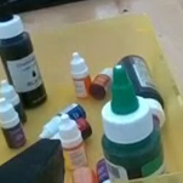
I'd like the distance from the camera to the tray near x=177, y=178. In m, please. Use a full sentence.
From the lens, the tray near x=177, y=178 is about 0.20 meters away.

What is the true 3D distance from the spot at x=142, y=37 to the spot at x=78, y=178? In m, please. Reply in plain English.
Straight-line distance, the spot at x=142, y=37 to the spot at x=78, y=178: 0.18 meters.

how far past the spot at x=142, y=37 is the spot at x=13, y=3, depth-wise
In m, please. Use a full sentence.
How much farther the spot at x=13, y=3 is than the spot at x=142, y=37 from the camera: 0.29 meters.

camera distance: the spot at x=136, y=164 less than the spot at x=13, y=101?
yes

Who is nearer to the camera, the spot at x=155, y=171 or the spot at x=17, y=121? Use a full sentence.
Of the two, the spot at x=155, y=171 and the spot at x=17, y=121, the one nearest the camera is the spot at x=155, y=171.

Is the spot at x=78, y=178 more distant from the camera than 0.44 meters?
no

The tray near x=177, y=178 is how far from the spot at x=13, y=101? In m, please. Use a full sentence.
Taking depth into account, the spot at x=13, y=101 and the tray near x=177, y=178 are 0.19 meters apart.

